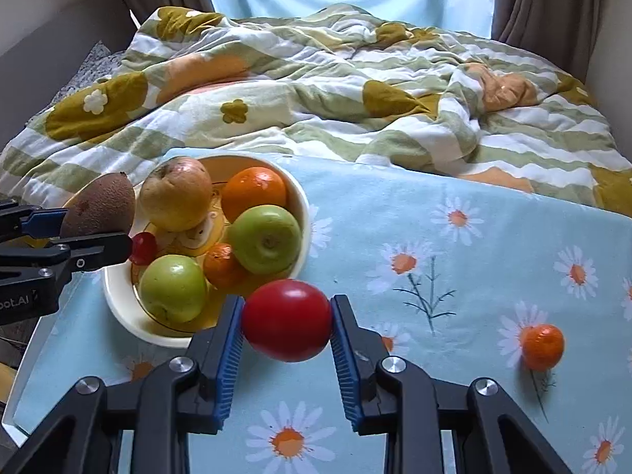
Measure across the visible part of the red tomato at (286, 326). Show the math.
Actual span: about 3.0 cm
Edges: (286, 279), (286, 362)
Apparent span = 362 - 279 = 83 px
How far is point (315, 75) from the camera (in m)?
0.740
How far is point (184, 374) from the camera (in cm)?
7.1
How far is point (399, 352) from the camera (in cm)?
21.2
